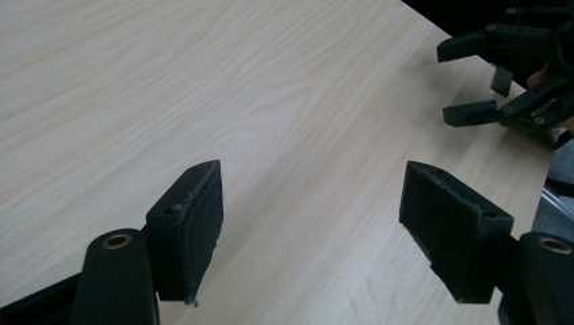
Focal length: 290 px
I'd like the distance from the camera to the point at (126, 272). Roughly is fine. Use a full sentence. Answer: The camera is separated from the point at (126, 272) by 2 inches.
I'd like the distance from the camera to the point at (354, 90). Roughly is fine. Use a full sentence. Answer: The camera is separated from the point at (354, 90) by 11 inches.
I'd like the distance from the camera to the point at (559, 229). Roughly is fine. Use a full sentence. Answer: The camera is separated from the point at (559, 229) by 48 inches.
I'd like the distance from the camera to the point at (155, 160). Roughly is fine. Use a full sentence. Answer: The camera is separated from the point at (155, 160) by 8 inches.
